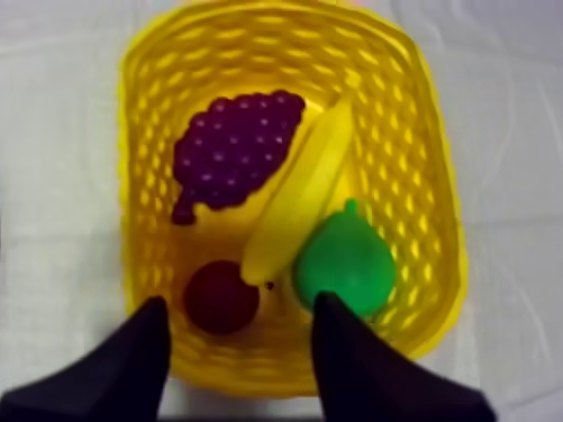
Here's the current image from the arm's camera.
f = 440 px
Checking: how far is the yellow basket located at [141, 168] from my camera right now?
22.6 cm
Compute the depth of pixel [3, 129] in camera coordinates.
29.6 cm
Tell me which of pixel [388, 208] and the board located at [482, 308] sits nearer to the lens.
This photo doesn't show any board.
How far apart are pixel [28, 200] and the banana located at [301, 191] in real space, point to point?
20.4 cm
dist pixel [357, 66] to the pear located at [346, 264]?
13.6 cm
